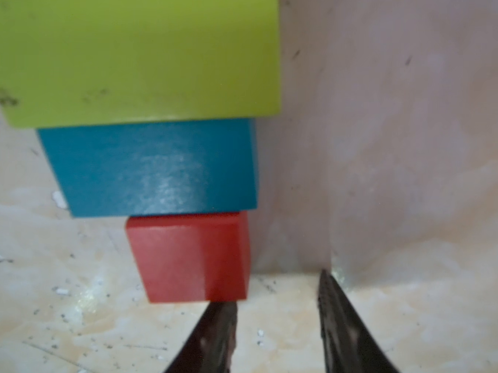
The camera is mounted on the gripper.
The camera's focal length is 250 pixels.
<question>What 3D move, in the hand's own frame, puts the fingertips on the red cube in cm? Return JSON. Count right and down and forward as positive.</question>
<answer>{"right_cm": -2.4, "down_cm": -3.6, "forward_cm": -1.5}</answer>
